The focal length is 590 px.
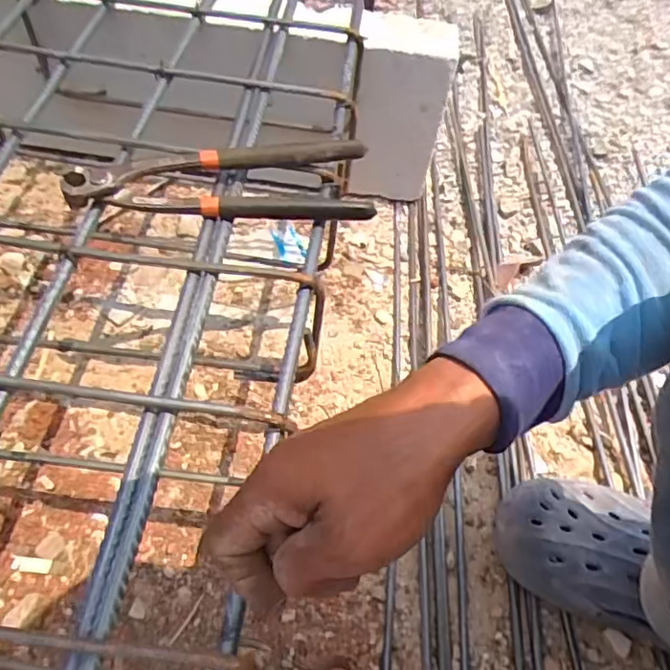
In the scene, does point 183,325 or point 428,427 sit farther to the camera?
point 183,325

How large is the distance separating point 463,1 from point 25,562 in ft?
3.81

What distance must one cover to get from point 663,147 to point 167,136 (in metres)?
0.71

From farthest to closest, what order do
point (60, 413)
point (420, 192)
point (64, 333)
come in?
point (420, 192)
point (64, 333)
point (60, 413)

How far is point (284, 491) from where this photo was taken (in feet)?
0.80

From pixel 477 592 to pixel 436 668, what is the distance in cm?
6.9

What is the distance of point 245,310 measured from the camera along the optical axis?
658 millimetres

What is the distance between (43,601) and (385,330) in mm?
403

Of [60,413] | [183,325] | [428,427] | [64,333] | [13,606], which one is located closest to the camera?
[428,427]

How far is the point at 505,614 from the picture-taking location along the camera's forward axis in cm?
48.7

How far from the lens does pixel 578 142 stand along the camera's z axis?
0.88 metres

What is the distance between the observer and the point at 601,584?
17.49 inches

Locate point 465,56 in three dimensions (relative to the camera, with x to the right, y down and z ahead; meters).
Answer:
(0.222, -0.473, 1.008)

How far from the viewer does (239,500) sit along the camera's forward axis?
0.26m

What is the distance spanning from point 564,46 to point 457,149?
1.268 feet

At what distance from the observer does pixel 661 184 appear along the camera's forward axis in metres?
0.30

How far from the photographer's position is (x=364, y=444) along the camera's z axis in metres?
0.24

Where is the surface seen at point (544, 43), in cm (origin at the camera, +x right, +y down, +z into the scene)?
(37.5, -52.3, 106.4)

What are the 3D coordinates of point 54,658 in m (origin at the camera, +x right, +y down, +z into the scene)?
(-0.206, 0.237, 0.435)

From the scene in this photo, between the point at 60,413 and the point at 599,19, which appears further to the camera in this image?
the point at 599,19

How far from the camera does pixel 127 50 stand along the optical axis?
2.168 ft

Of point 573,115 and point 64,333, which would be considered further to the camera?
point 573,115

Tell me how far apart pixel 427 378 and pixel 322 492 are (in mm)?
69
